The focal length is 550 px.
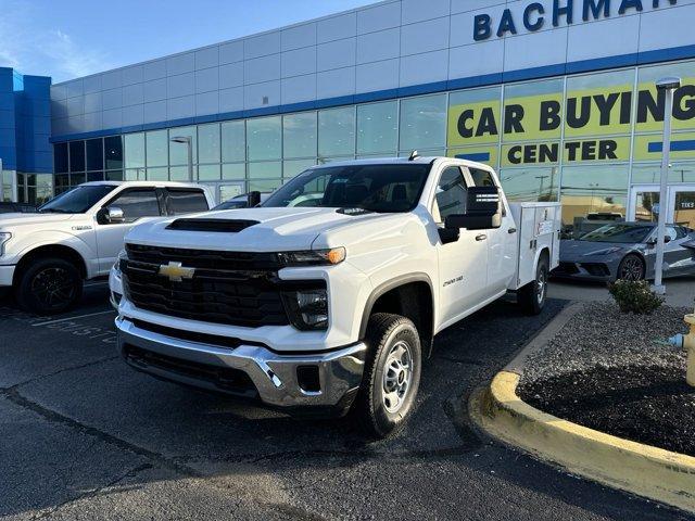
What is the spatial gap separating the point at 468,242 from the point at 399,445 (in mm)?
2022

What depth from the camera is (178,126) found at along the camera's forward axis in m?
25.4

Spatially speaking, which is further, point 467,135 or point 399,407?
point 467,135

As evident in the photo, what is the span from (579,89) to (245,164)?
13.2 m

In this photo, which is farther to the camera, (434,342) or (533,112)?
(533,112)

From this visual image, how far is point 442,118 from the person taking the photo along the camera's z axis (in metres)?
18.1

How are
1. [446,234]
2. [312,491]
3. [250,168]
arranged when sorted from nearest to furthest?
[312,491] < [446,234] < [250,168]

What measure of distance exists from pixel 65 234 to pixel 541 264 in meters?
6.66

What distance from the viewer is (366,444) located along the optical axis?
3.63 meters

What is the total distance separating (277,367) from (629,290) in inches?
202

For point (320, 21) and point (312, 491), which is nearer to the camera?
point (312, 491)

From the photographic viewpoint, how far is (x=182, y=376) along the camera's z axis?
11.2ft

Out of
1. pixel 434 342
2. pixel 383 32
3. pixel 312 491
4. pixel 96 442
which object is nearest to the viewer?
pixel 312 491

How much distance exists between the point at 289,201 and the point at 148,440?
93.1 inches

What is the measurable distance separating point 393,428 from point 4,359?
430 centimetres

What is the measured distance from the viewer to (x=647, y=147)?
1486 cm

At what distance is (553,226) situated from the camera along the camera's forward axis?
320 inches

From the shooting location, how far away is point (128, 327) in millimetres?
3818

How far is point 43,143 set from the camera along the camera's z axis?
32.0 metres

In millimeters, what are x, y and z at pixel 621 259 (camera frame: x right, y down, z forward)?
(5194, -10, 10383)

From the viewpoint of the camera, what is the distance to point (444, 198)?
15.8 feet

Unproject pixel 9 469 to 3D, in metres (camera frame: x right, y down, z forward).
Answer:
(-2.04, 1.26, 3.30)

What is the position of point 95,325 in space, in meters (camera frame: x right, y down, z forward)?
(-3.31, 0.85, 7.18)
